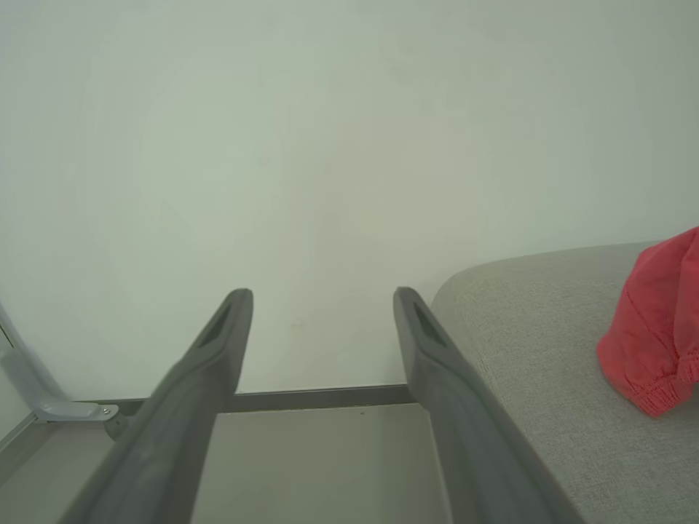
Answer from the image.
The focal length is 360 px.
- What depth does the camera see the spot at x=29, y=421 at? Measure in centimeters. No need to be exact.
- That's 73 centimeters.
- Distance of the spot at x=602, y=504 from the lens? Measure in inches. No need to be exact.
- Somewhere near 8 inches.
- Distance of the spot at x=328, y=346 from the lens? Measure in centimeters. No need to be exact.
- Close to 68 centimeters.
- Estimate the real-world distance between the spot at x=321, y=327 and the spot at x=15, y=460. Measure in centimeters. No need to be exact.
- It comes to 73 centimeters.
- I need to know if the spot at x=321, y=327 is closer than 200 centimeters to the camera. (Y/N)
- Y
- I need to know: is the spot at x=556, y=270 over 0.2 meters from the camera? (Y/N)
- Y
